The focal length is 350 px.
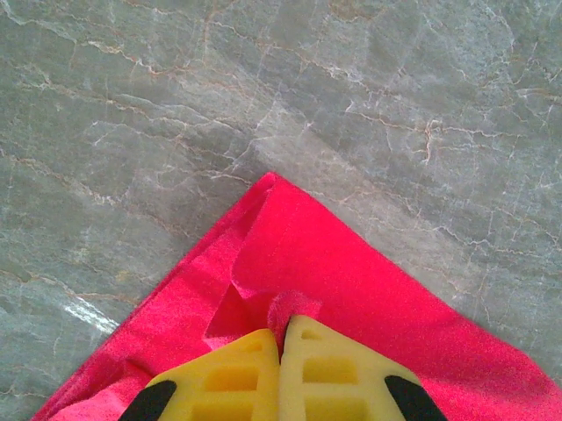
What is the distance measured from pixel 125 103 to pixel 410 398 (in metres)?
0.15

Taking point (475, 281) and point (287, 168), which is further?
point (475, 281)

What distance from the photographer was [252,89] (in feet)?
0.51

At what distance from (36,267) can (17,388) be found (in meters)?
0.06

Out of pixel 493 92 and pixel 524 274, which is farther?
pixel 524 274

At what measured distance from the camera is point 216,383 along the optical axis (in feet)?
0.23

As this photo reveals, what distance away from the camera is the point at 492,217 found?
0.18 metres

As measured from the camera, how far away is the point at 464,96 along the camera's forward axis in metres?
0.17

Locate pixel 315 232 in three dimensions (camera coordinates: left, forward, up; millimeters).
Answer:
(-19, 171, -11)

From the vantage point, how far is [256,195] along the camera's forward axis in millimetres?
164

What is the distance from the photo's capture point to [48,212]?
152mm

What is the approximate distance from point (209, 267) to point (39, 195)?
0.08 meters

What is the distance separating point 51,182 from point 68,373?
92mm

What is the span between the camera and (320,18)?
0.15 metres

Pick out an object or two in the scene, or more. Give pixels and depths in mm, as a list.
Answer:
- t-shirt [351,281]: 177 mm

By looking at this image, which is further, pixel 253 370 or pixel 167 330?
pixel 167 330

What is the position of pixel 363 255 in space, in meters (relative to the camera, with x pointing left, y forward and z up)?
(-0.045, 0.177, -0.023)

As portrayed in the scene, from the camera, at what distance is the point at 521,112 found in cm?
17.7
